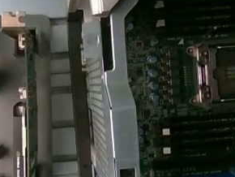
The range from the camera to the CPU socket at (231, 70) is 0.381 metres.
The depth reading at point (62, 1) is 0.368 metres.
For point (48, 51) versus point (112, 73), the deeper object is point (48, 51).
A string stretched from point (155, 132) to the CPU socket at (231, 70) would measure 0.109 metres.
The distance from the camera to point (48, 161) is 0.356 metres.
